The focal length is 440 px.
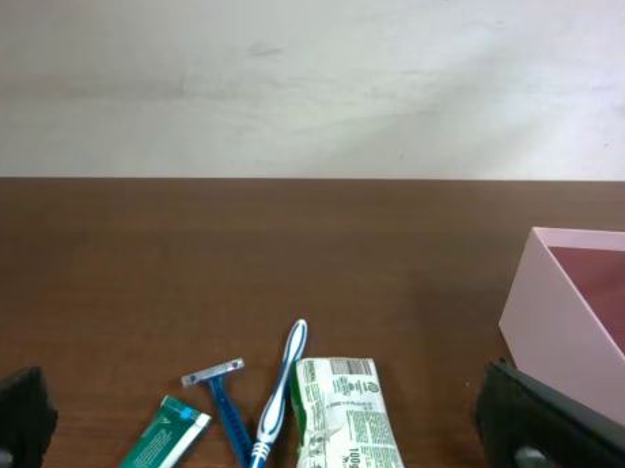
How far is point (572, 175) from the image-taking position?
65.0 cm

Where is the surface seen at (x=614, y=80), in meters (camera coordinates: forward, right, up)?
(0.583, 0.374, 0.191)

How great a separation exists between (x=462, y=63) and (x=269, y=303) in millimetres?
393

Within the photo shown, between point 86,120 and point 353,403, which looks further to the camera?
point 86,120

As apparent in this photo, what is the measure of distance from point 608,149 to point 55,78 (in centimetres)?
74.7

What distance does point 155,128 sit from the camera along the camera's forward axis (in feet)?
1.932

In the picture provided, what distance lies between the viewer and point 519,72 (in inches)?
22.52

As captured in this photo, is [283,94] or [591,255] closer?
[591,255]

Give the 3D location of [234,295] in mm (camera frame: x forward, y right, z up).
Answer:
(396, -71, -55)

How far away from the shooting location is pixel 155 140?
1.958ft

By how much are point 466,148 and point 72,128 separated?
0.545 metres

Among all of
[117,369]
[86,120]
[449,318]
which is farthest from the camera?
[86,120]

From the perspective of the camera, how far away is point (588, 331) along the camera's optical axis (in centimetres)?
25.1

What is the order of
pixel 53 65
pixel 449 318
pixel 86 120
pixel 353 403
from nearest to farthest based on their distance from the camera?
pixel 353 403 < pixel 449 318 < pixel 53 65 < pixel 86 120

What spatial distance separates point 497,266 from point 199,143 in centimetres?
40.3

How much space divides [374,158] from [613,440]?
1.889 feet

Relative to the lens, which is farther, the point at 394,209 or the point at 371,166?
the point at 371,166

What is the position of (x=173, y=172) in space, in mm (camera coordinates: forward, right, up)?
(623, -203, 89)

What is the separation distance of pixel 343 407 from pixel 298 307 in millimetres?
136

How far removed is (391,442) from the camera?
0.246 m

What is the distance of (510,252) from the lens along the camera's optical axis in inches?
18.86

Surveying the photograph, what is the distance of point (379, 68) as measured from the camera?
561 millimetres

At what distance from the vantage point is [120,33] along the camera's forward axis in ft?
1.720
